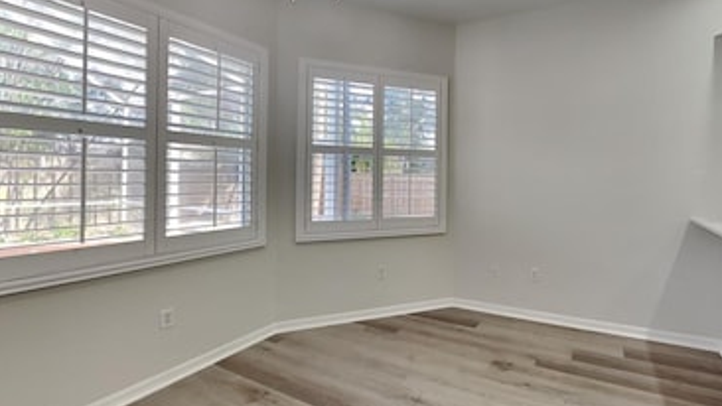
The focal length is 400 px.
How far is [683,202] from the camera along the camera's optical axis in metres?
2.45

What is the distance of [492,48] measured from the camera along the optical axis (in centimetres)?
345

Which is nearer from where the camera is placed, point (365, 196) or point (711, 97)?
point (711, 97)

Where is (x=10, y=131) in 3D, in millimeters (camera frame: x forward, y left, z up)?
(2208, 1414, 335)

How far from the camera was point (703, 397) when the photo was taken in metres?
1.90

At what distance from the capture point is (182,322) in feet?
9.74

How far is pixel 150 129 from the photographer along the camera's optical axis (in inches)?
105

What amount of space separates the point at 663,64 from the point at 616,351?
2.17 m

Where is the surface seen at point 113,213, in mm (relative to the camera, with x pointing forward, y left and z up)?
(2560, 1196, -32)

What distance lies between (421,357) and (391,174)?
5.20 feet

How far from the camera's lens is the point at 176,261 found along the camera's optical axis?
9.42 ft

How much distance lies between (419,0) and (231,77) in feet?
5.20

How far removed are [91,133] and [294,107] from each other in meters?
1.34

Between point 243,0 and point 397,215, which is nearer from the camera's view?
point 243,0

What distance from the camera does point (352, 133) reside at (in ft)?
11.7

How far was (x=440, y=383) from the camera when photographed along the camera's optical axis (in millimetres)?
2463

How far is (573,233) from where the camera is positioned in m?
3.05

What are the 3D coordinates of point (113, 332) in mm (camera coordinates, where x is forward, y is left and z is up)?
(2642, 1207, -661)

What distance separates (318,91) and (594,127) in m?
2.30

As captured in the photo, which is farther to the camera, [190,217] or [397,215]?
[397,215]

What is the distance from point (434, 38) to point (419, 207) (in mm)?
1613

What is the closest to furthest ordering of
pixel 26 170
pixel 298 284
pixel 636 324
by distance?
pixel 26 170
pixel 636 324
pixel 298 284

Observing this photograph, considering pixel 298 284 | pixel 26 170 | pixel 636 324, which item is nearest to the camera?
pixel 26 170
